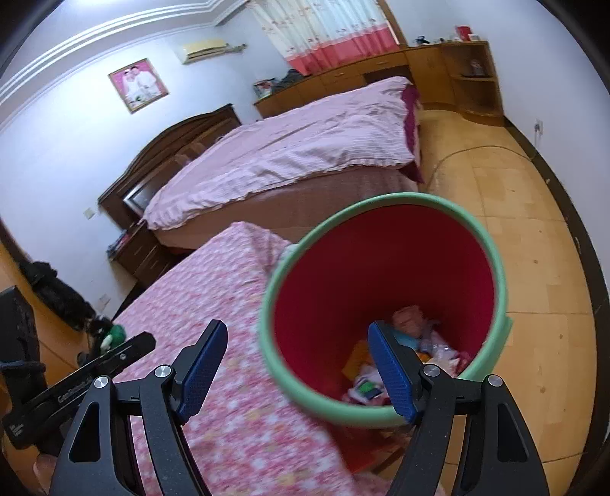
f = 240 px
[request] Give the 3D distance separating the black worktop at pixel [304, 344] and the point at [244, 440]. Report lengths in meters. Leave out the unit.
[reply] Not found.
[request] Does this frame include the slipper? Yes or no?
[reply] No.
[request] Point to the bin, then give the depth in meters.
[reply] [384, 305], 0.382 metres
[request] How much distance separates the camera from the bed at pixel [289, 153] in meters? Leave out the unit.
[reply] 0.835
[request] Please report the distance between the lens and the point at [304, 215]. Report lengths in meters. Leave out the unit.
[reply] 0.857
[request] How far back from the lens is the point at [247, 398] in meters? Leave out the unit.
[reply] 0.193
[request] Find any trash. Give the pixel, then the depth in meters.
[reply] [369, 387], 0.298 metres
